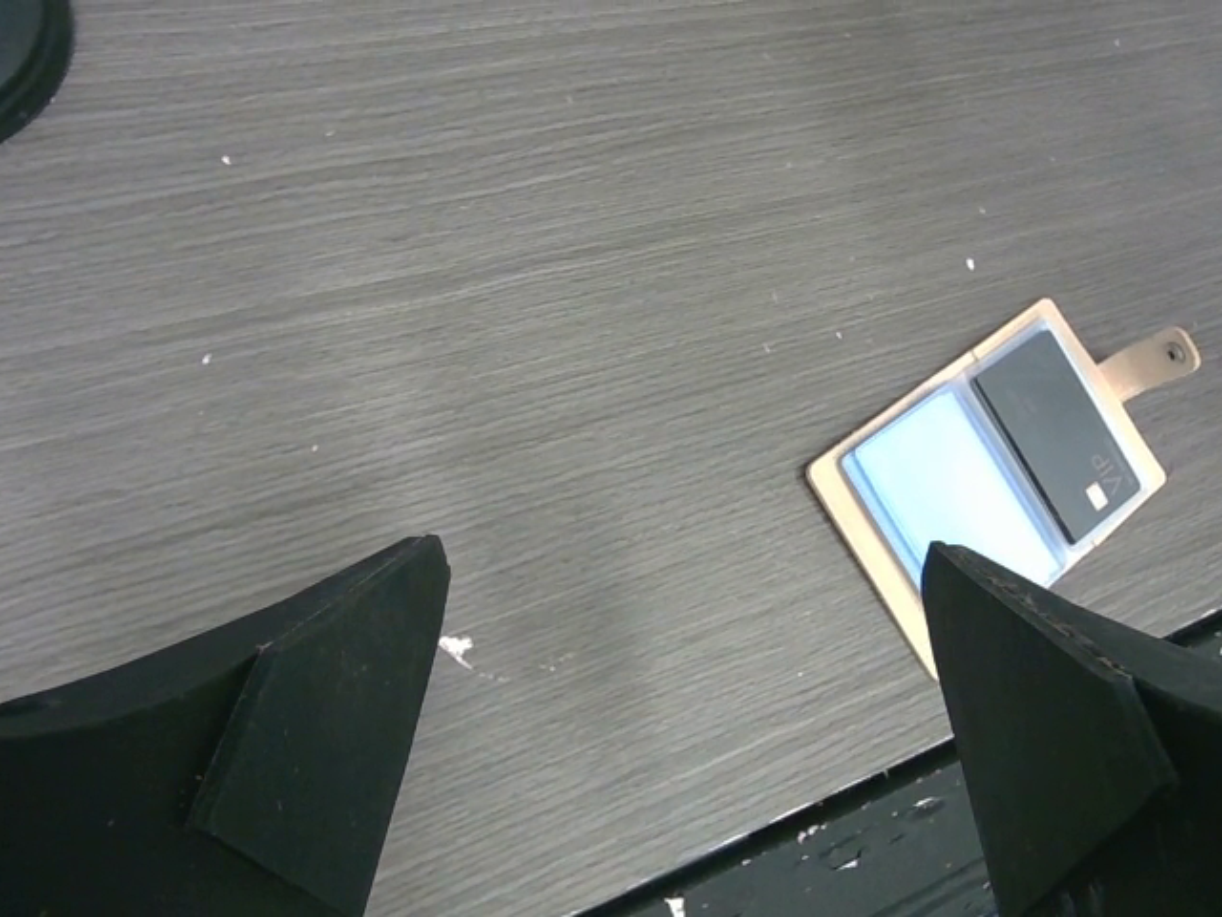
Query: The black card: how long?
Options: 1 cm | 8 cm | 2 cm | 4 cm
Result: 8 cm
